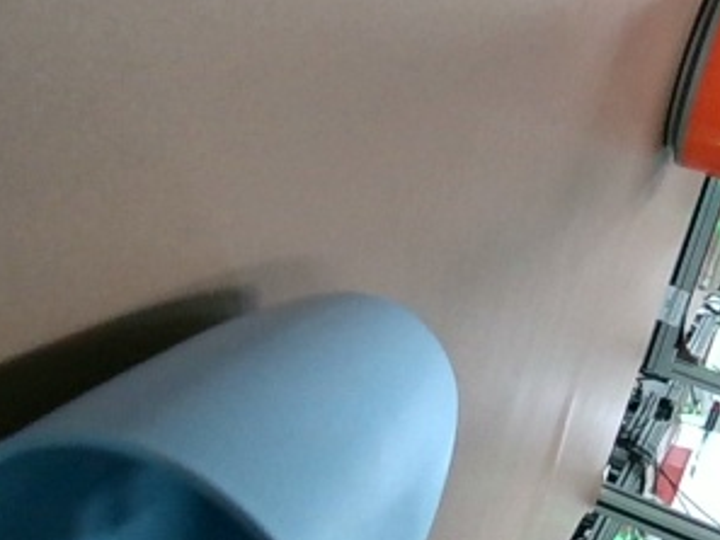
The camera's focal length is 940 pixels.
Guess how far the point at column 515, row 490 is from the lens. Give it in m. 0.716 m
Where in the image do you see the cup, and how far from the camera (in m)? column 241, row 470, 0.147 m
How far away does the point at column 81, row 69 sit from the point where this was shot in m? 0.159 m
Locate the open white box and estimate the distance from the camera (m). No open white box in view, so I can't say.
